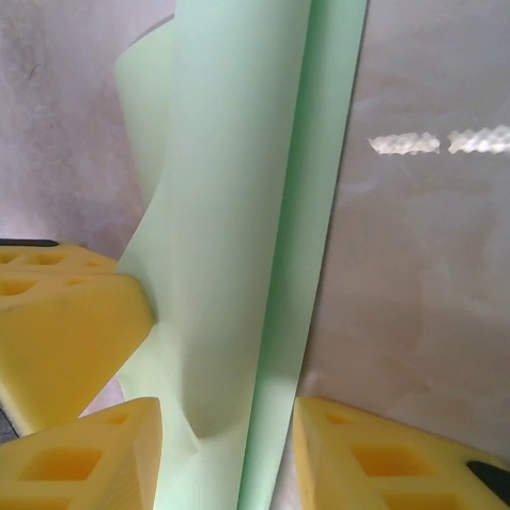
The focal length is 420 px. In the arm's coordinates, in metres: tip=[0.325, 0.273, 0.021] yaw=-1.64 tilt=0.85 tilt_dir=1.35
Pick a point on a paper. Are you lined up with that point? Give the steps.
Paper: pixel (202, 245)
Spot straight below the gripper: (248, 404)
Error right in the picture: about -0.005 m
Error up in the picture: about 0.039 m
Picture right, in the arm's axes = (cos(yaw), sin(yaw)) = (cos(-1.64), sin(-1.64)) = (-0.069, -0.998)
Picture up, in the arm's axes = (-sin(yaw), cos(yaw)) = (0.998, -0.069)
Move = error right * picture right + error up * picture up = -0.005 * (-0.069, -0.998) + 0.039 * (0.998, -0.069) = (0.039, 0.002) m
New position = tip + move = (0.325, 0.273) + (0.039, 0.002) = (0.364, 0.275) m
Distance to move = sqrt(0.039^2 + 0.002^2) = 0.039 m
Lined up (within 0.02 m)? 0.039 >= 0.02, so no
